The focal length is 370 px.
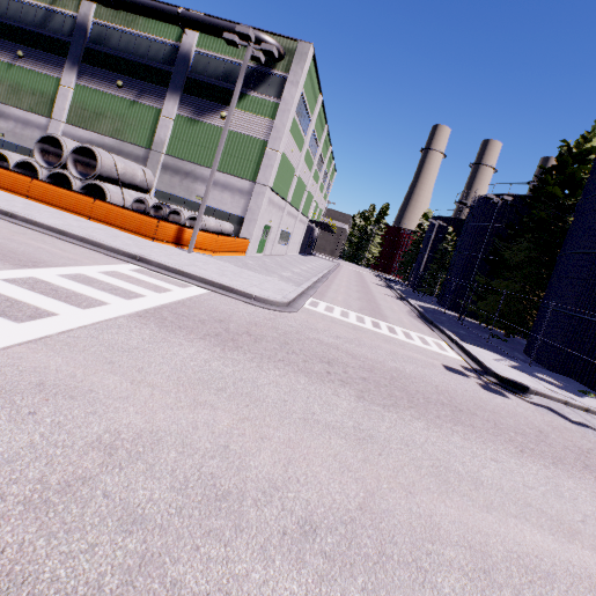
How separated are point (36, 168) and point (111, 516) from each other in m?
25.6

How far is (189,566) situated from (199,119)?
2770 centimetres

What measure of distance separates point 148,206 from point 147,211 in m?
0.27

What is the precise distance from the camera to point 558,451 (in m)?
7.71

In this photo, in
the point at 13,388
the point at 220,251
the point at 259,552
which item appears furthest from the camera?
the point at 220,251

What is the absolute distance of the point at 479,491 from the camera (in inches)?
207

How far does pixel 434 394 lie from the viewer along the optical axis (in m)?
8.94

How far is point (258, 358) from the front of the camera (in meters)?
7.67

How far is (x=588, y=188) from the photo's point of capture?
19.1 metres

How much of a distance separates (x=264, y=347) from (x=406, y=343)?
24.5 feet

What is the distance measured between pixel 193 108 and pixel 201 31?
15.7 ft

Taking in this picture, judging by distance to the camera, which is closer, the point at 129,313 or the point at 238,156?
the point at 129,313

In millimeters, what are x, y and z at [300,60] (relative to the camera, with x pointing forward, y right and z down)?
(23963, 164, -16152)

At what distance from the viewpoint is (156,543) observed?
3087 millimetres

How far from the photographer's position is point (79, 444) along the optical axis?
386cm

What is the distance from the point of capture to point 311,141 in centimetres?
3599

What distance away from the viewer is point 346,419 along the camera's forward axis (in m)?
6.18

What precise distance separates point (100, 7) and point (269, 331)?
3010 centimetres

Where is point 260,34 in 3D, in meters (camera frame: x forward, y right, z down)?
(22.83, -2.39, -17.12)

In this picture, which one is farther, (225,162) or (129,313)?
(225,162)

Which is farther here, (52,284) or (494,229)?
(494,229)

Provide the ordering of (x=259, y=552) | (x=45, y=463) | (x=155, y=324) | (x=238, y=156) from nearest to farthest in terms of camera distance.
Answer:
1. (x=259, y=552)
2. (x=45, y=463)
3. (x=155, y=324)
4. (x=238, y=156)

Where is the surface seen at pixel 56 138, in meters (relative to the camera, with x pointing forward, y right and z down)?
(21.11, -13.76, -9.17)
